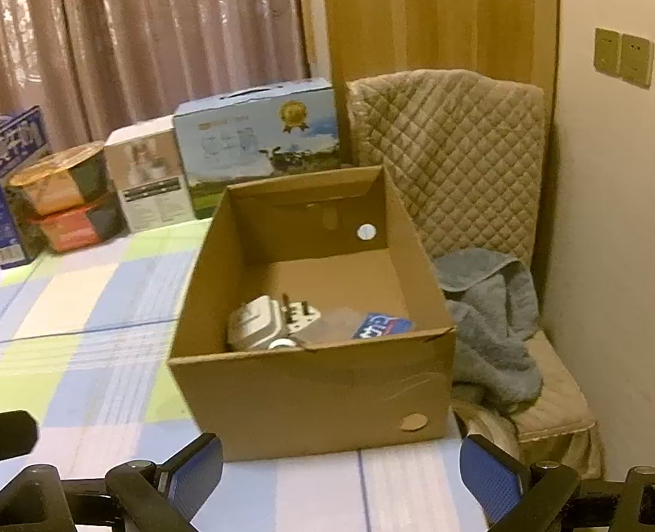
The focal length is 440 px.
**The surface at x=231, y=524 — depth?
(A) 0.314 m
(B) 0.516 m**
(A)

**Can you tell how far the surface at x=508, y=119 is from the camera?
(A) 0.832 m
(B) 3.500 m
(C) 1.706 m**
(A)

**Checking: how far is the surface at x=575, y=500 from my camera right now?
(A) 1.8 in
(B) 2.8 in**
(B)

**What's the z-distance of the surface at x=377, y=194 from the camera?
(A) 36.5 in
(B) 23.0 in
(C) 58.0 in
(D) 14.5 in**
(B)

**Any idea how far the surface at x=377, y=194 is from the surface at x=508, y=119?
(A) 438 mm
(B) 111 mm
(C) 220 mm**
(A)

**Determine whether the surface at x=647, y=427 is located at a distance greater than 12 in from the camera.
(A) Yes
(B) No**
(A)

